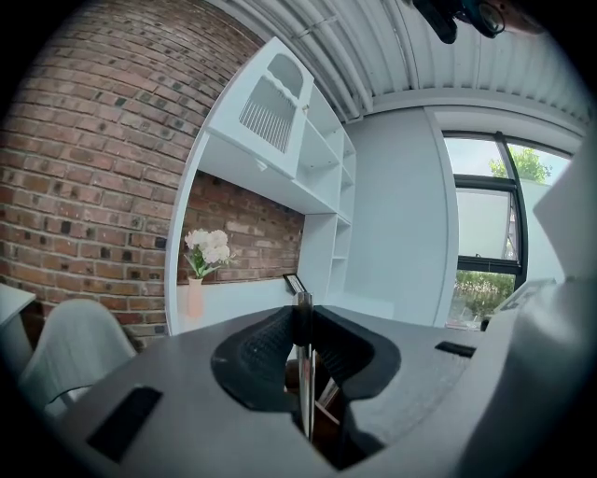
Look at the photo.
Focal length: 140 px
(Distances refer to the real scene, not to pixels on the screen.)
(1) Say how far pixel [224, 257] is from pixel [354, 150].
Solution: Around 124.1 centimeters
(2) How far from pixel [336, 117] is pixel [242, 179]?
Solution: Around 77.1 centimeters
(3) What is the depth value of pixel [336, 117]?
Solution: Around 74.1 centimeters
